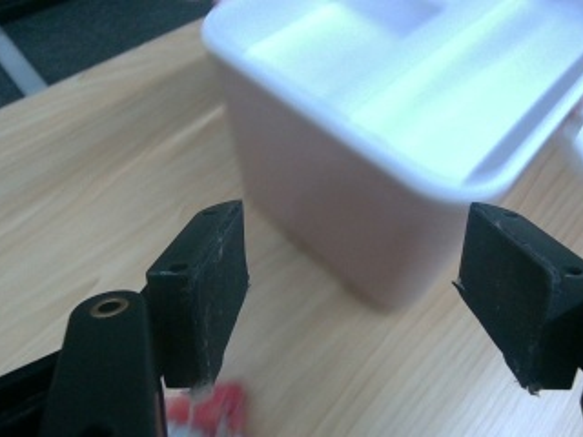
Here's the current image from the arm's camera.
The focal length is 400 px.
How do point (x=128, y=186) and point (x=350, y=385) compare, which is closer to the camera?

point (x=350, y=385)

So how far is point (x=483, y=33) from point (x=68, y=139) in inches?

12.3 in

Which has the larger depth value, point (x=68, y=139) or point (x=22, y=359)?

point (x=68, y=139)

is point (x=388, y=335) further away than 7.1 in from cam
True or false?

true

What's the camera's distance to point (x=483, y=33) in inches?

8.4 in

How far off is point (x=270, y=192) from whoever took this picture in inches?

9.8 in

